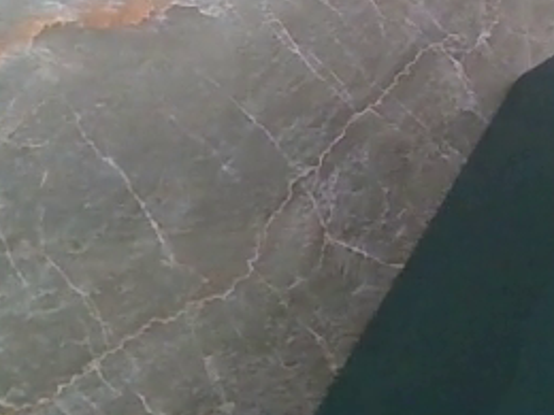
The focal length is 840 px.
**Which object, the spot at x=454, y=92 or the spot at x=429, y=328, has more distance to the camera?**
spot at x=454, y=92

**please estimate depth for the spot at x=67, y=273
(in metres) Roughly is fine.**
0.14

**What's the distance from my viewpoint to the spot at x=47, y=407 in metres? Roughly is fine.**
0.13

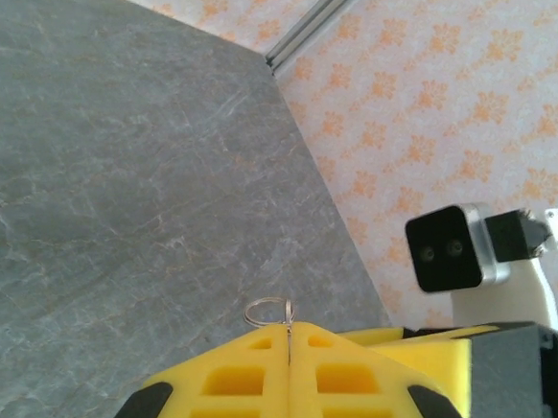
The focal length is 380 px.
**Which object, the spot at x=183, y=287 or the spot at x=261, y=366, has more distance to the camera?**
spot at x=183, y=287

**please estimate depth for the spot at x=92, y=305
(in metres) Roughly is fine.**
0.31

**What's the distance from my viewpoint to the spot at x=322, y=74 in metres? Roughly is fine.**
0.77

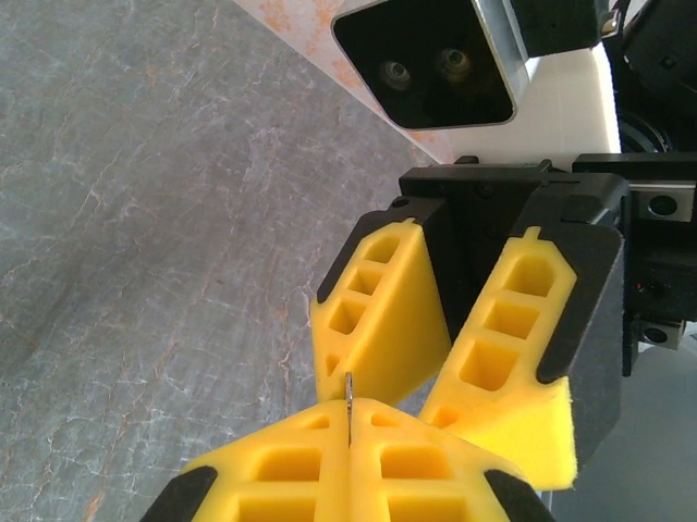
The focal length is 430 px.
**Which object, the spot at x=548, y=380 or the spot at x=200, y=67, has more distance to the camera?**
spot at x=200, y=67

**please estimate depth for the spot at x=494, y=449
(in metres) Roughly is fine.**
0.09

**What's the distance from my viewpoint to the spot at x=281, y=101 in metres? Roughly is fine.**
0.53

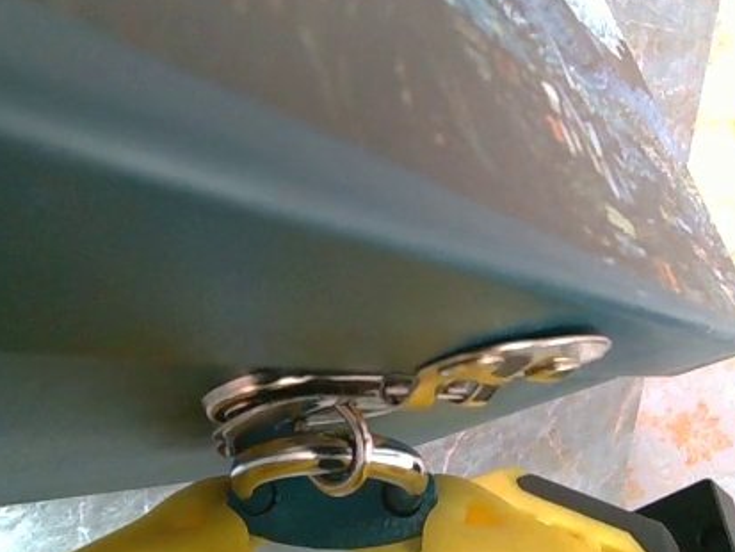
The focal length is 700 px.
**Which object, the spot at x=218, y=239 or the spot at x=77, y=545, has more distance to the camera?**
spot at x=77, y=545

**please estimate depth for the spot at x=415, y=481
(in metres) Roughly is fine.**
0.08

**What's the distance from my viewpoint to the spot at x=301, y=241 in metres? Roughly is fine.**
0.04

